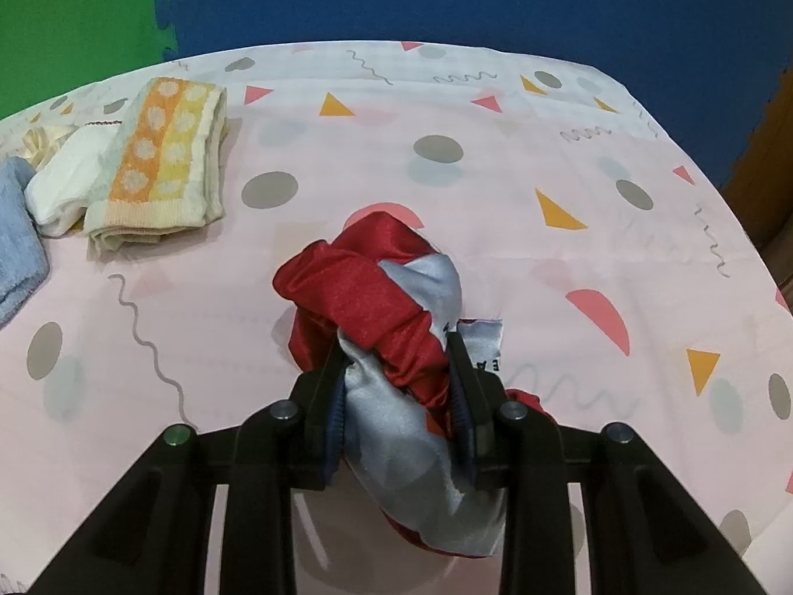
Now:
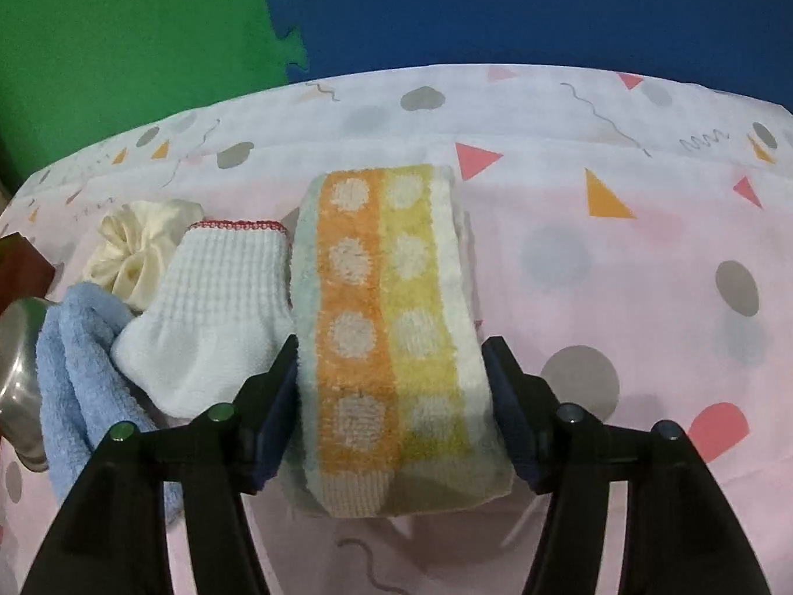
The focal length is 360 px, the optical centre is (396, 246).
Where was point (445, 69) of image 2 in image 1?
[265, 47]
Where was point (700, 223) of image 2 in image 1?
[416, 117]
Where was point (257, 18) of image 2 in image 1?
[146, 13]
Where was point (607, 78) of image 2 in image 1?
[389, 45]
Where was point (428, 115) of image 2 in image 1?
[238, 73]
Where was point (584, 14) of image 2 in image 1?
[377, 0]
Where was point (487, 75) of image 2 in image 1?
[293, 49]
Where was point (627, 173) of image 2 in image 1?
[363, 94]
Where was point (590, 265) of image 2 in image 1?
[303, 136]
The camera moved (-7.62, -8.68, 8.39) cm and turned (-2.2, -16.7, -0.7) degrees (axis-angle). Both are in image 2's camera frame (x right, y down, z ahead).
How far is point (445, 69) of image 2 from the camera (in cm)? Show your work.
In image 1: (265, 47)
Lens distortion: too large to triangulate
Estimated depth ≈ 25.5 cm
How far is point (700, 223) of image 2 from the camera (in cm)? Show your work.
In image 1: (416, 117)
Lens distortion: too large to triangulate
Estimated depth ≈ 13.7 cm
